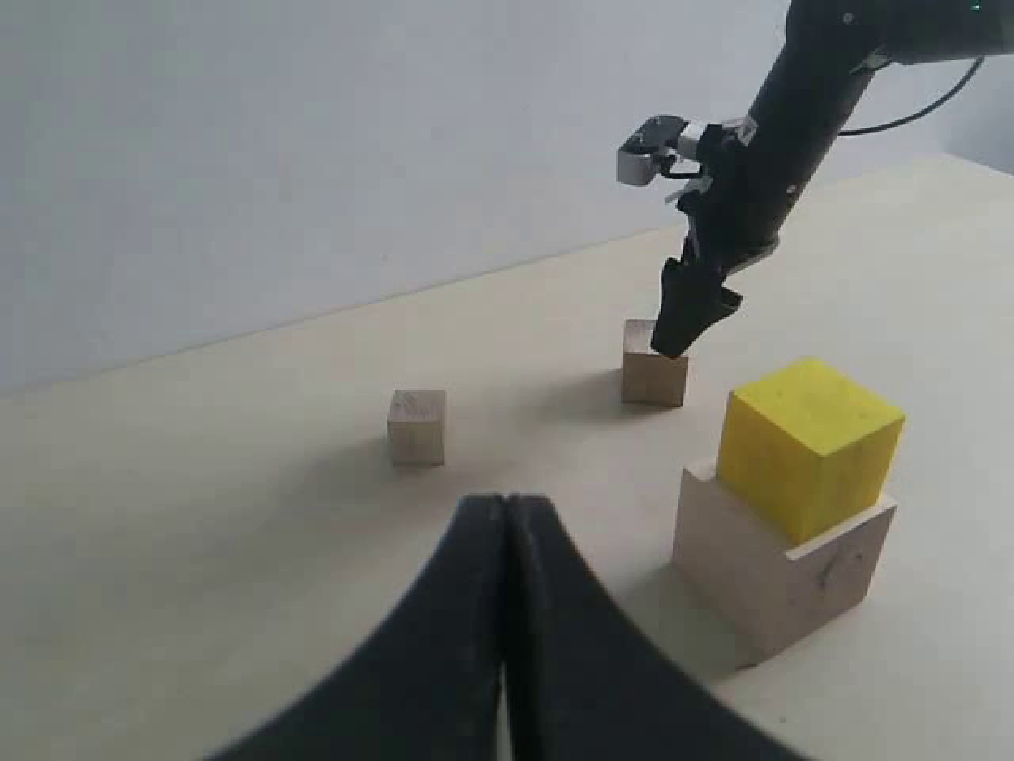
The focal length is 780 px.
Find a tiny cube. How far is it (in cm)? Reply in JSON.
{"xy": [417, 419], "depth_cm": 55.3}
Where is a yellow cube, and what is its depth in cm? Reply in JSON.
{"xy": [808, 436], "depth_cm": 37.4}
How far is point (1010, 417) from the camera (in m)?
0.60
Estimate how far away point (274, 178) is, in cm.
66.7
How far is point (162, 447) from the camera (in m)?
0.60
